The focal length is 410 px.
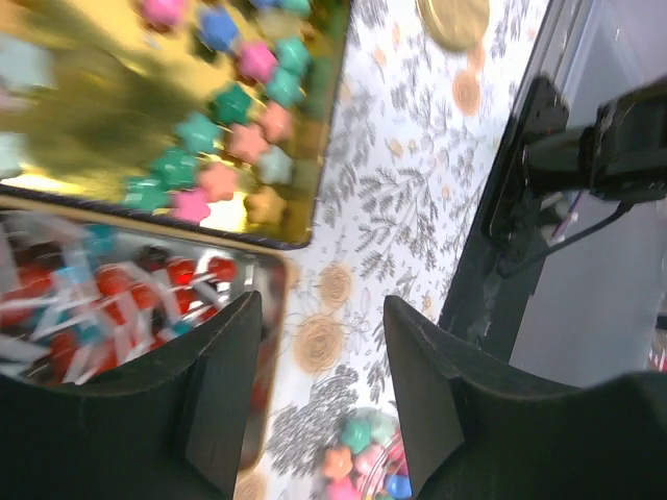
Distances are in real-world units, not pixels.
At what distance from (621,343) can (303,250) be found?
0.551m

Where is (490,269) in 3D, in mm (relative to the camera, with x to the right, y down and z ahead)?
(160, 15, 396)

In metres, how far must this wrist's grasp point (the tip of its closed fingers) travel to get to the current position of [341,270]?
0.145

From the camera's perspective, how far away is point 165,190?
0.680ft

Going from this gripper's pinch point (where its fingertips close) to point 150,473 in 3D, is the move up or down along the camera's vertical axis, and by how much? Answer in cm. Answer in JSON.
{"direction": "down", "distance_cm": 1.6}

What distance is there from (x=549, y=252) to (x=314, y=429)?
329mm

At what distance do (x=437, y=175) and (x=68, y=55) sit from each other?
269 mm

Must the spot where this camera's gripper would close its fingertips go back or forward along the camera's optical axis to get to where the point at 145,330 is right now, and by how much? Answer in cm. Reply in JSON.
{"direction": "forward", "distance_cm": 5.7}

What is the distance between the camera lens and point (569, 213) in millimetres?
471

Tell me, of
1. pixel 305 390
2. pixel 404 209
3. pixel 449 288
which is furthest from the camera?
pixel 449 288

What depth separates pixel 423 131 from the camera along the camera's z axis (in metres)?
0.337

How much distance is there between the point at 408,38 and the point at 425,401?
1.029 ft

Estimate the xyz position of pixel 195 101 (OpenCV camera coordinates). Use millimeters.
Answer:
(-73, -86, 228)

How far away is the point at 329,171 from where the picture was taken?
11.25 inches

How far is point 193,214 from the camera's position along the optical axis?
0.214 metres

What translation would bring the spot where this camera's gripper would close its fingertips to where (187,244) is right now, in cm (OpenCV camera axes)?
(-7.3, -2.3, 7.1)

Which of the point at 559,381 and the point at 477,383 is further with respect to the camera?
the point at 559,381

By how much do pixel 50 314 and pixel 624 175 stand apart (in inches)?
15.43

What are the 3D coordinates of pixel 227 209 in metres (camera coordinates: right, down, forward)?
(-0.055, -0.025, 0.232)

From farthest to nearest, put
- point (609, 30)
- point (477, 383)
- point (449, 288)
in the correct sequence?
point (609, 30) → point (449, 288) → point (477, 383)

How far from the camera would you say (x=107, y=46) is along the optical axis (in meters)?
0.203

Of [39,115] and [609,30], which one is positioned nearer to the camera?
[39,115]

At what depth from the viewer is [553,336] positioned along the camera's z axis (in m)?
0.469

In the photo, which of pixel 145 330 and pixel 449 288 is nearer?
pixel 145 330

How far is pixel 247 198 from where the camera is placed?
0.239 meters

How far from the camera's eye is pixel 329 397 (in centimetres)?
29.2

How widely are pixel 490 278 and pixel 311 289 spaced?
206 millimetres
